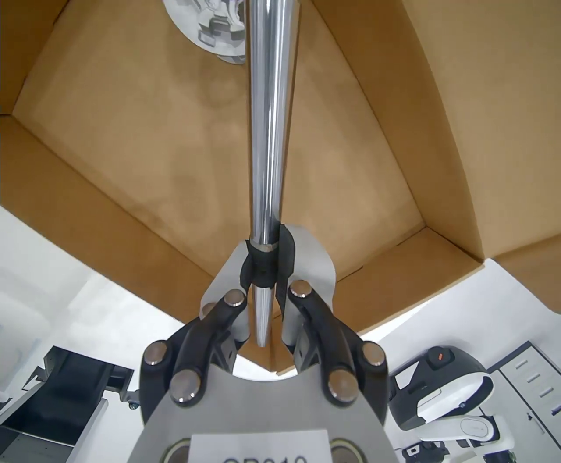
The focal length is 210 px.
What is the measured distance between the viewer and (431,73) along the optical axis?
87mm

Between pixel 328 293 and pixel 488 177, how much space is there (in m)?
0.12

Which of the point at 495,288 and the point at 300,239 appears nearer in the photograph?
the point at 300,239

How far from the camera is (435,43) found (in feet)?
0.26

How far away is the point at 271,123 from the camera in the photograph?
0.08m

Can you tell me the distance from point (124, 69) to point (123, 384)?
1.03 m

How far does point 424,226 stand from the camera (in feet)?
0.67

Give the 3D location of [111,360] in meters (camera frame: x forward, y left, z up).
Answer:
(0.281, 0.237, -0.189)

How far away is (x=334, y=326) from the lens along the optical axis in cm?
7.2

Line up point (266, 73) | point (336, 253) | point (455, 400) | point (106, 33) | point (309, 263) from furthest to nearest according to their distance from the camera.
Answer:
point (455, 400), point (336, 253), point (106, 33), point (309, 263), point (266, 73)

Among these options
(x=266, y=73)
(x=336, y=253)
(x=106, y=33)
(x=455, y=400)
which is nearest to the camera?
(x=266, y=73)

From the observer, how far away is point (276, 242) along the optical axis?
11.4 centimetres

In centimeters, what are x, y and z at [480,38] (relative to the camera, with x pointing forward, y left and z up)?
(7.4, -8.4, 7.8)

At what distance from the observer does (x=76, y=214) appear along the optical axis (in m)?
0.15

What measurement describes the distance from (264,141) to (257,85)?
19mm

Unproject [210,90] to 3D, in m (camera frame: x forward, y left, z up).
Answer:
(0.143, 0.048, 0.097)

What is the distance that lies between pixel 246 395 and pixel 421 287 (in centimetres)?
17.5

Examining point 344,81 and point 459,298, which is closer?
point 344,81

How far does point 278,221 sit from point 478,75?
112 mm

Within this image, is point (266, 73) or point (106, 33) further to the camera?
point (106, 33)

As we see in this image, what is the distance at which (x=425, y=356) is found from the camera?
123.4cm

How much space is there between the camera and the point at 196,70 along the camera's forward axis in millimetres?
137

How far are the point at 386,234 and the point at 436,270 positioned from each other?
2.04 inches
